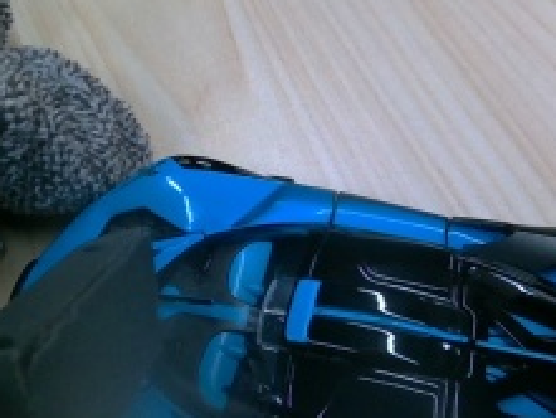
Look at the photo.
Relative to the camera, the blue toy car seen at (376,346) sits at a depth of 0.08 m.
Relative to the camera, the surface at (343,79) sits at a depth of 0.17 m.
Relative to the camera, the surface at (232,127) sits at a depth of 0.16 m.
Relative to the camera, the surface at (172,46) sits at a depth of 0.18 m.
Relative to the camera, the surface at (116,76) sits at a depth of 0.17 m.
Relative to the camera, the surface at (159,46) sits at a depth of 0.18 m.
